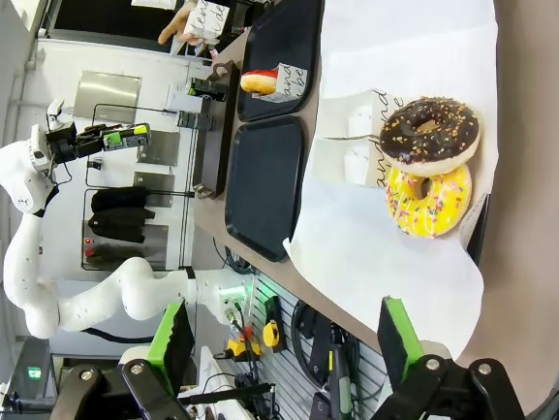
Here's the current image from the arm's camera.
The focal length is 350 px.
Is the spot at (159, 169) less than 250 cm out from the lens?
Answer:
No
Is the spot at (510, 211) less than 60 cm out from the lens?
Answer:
Yes
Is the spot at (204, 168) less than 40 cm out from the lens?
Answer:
No
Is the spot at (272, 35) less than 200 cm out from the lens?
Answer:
Yes
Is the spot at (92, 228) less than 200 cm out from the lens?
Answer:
No
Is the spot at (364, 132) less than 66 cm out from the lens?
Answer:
Yes
